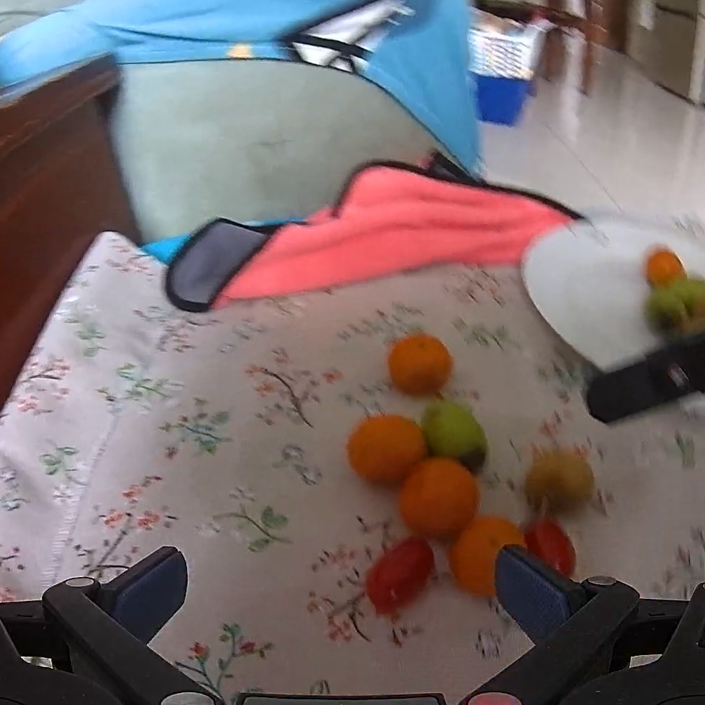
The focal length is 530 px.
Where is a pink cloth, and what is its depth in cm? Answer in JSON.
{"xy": [398, 221], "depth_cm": 34.3}
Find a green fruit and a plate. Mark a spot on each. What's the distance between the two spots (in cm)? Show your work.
Green fruit: pixel (453, 433), depth: about 22.0 cm
Plate: pixel (585, 275), depth: about 32.3 cm
Gap in the image plane: about 16.0 cm
Depth gap = 32.3 - 22.0 = 10.3 cm
Total distance = sqrt(gap in the image plane^2 + depth gap^2) = sqrt(16.0^2 + 10.3^2) = 19.0 cm
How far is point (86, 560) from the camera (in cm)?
21.9
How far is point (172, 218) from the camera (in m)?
0.444
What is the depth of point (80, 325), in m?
0.292
